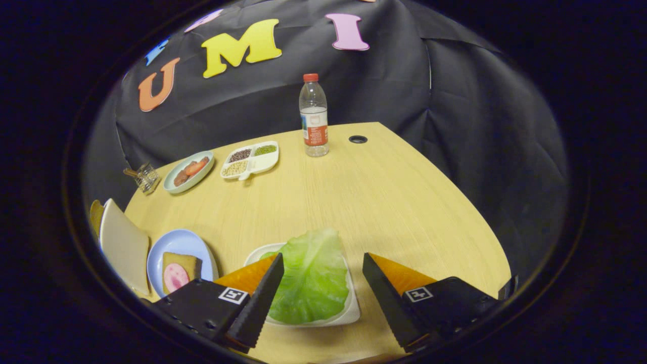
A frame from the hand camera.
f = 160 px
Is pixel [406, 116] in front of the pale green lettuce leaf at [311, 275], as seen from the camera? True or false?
false

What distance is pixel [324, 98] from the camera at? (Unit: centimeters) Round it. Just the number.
31

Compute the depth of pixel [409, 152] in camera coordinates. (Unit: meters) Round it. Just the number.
0.42

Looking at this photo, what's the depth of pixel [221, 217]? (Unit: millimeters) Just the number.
266

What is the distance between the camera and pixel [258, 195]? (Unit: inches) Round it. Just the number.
12

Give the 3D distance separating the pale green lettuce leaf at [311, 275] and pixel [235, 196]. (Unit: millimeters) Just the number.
255

